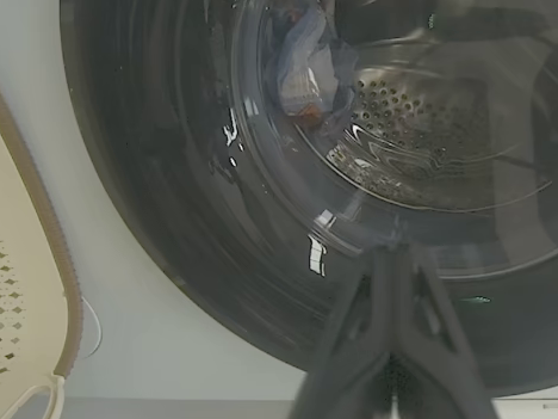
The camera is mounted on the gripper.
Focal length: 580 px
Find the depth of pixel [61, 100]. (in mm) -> 477 mm
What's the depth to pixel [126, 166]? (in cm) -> 43.7 cm
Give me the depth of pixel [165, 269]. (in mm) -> 467 mm
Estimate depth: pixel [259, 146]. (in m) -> 0.458 m
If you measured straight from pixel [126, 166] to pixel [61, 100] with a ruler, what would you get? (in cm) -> 8.7 cm
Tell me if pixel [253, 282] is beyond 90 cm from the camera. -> no
